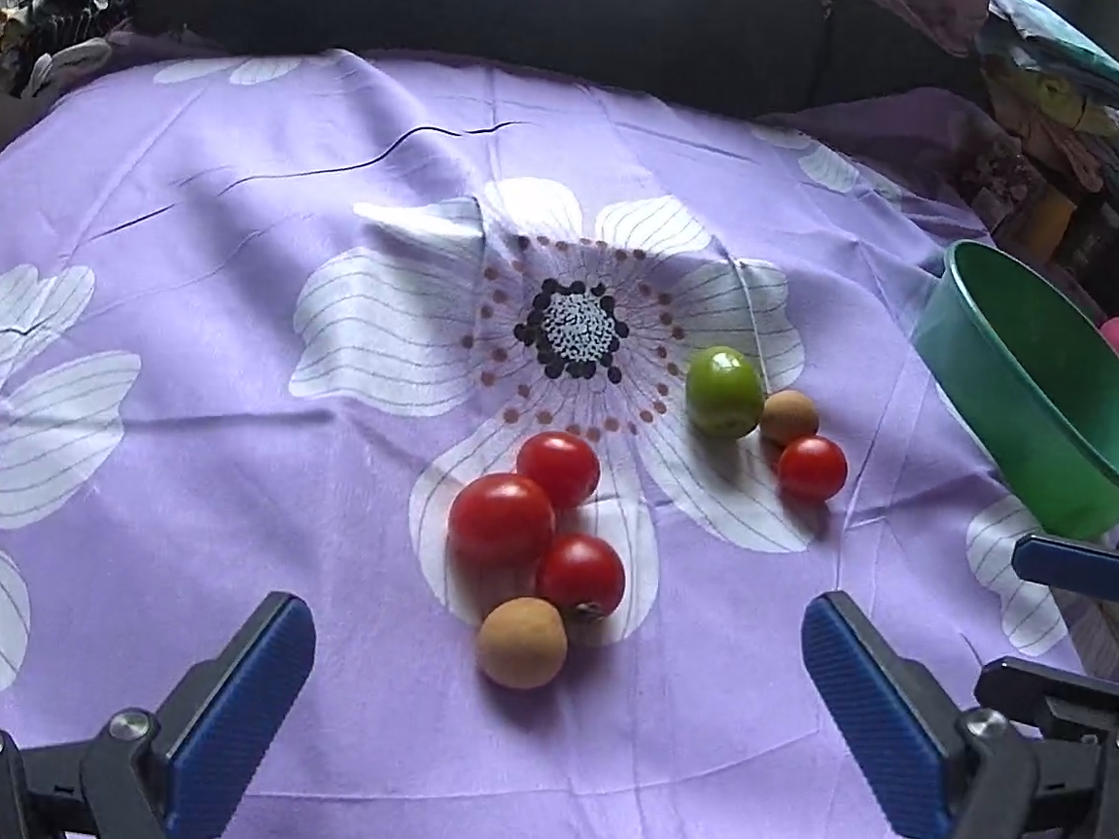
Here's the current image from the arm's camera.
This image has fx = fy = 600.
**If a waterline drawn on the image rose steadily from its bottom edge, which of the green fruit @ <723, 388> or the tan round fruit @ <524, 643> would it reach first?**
the tan round fruit

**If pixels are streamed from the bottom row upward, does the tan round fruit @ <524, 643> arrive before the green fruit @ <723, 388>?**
yes

